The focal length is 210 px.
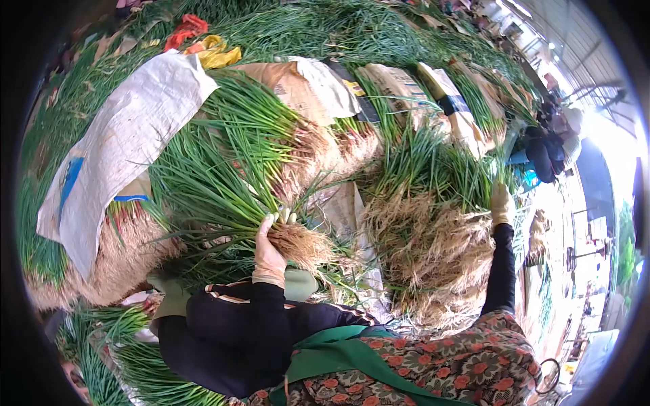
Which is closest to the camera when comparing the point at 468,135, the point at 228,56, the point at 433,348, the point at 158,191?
the point at 433,348

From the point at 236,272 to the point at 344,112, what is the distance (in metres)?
0.700

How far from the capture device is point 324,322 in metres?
0.386

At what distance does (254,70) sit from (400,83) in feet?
2.223

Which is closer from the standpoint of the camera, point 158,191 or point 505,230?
point 505,230

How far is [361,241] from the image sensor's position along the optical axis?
807mm

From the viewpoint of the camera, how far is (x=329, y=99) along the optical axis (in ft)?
2.514

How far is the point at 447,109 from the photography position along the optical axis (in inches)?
36.58

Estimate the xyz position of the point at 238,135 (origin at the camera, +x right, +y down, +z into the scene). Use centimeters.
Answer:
(-28.0, -20.3, 55.4)

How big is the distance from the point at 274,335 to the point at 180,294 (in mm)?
399

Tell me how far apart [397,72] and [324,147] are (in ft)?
2.298

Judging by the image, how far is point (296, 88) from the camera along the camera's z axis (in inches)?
26.50

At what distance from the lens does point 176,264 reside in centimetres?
55.5

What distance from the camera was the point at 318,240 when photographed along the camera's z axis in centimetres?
40.1

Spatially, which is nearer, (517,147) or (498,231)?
(498,231)

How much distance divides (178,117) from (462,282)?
104.5 centimetres

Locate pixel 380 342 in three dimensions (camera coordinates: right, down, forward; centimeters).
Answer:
(7.0, 20.2, 24.8)

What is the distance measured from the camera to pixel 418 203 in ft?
2.344

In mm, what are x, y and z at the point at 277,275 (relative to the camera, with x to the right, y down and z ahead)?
(-109, 142, 383)

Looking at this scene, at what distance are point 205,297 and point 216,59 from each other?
1.059 m

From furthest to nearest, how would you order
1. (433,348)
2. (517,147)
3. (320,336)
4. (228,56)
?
(517,147) > (228,56) > (320,336) > (433,348)

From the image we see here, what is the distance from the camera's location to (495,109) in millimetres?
1086
